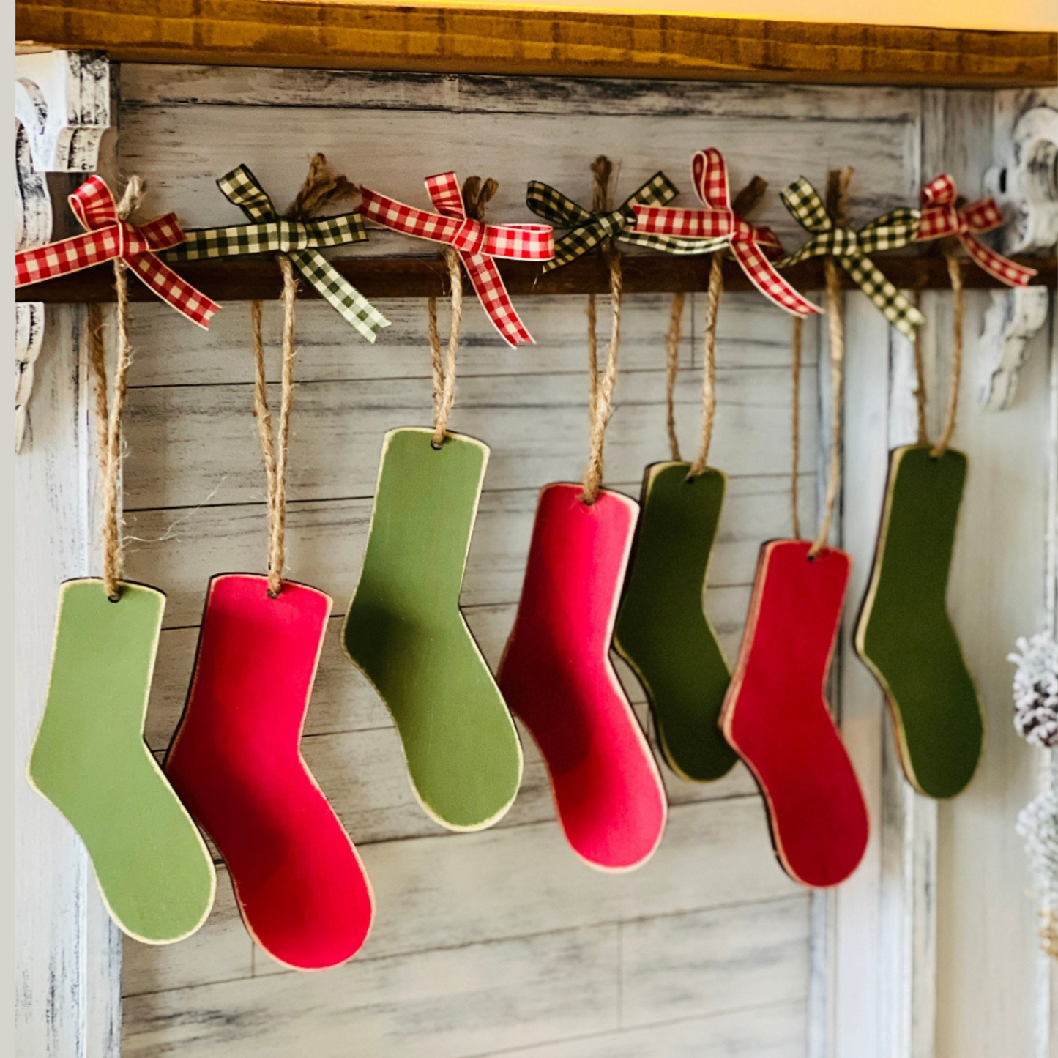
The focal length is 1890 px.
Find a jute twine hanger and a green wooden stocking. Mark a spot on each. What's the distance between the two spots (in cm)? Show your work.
Jute twine hanger: at (269, 440), depth ≈ 58.4 cm
Green wooden stocking: at (432, 632), depth ≈ 60.8 cm
Offset across the image ≈ 7.8 cm
Depth offset = 60.8 - 58.4 = 2.4 cm
Straight-line distance = sqrt(offset across the image^2 + depth offset^2) = sqrt(7.8^2 + 2.4^2) = 8.2 cm
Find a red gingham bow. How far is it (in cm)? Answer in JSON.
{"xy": [112, 247], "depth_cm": 55.3}
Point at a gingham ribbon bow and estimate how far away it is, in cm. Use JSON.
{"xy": [289, 245], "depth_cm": 57.7}
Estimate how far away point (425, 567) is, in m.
0.605
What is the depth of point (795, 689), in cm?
65.6
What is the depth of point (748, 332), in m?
0.672
